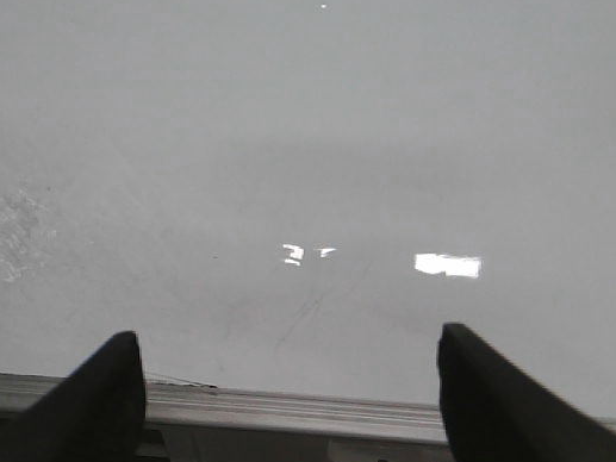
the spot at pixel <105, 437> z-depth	88 mm
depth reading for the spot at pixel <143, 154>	311 mm
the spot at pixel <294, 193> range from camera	304 mm
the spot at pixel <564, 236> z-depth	291 mm
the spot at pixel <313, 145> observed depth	302 mm
